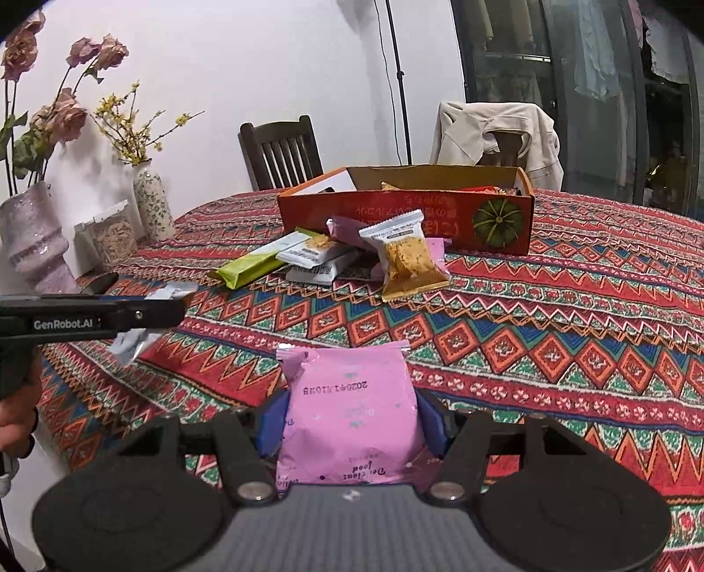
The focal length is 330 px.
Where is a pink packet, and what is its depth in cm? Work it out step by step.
Position in the image: (353, 427)
Endpoints: (286, 416), (417, 412)
Apparent size = sqrt((417 - 286)**2 + (416 - 412)**2) = 131 px
True size ~ 4.8 cm
Depth = focal length * true size / apparent size = 330 * 4.8 / 131 = 12.1 cm
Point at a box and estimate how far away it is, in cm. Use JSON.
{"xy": [480, 221], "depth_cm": 33.6}
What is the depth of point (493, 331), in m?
0.236
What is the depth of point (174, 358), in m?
0.261
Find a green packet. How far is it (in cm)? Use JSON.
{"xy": [258, 263], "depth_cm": 35.8}
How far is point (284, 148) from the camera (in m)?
1.114
